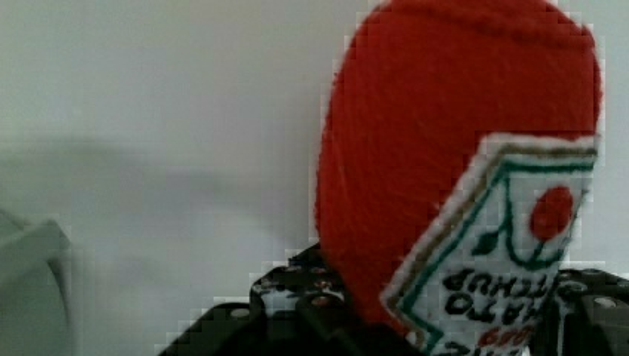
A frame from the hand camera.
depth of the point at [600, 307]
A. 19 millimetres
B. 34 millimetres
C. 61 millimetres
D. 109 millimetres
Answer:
D
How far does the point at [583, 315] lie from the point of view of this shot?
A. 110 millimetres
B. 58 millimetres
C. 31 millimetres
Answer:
A
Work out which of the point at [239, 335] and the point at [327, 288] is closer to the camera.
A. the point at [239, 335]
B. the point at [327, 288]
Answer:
A
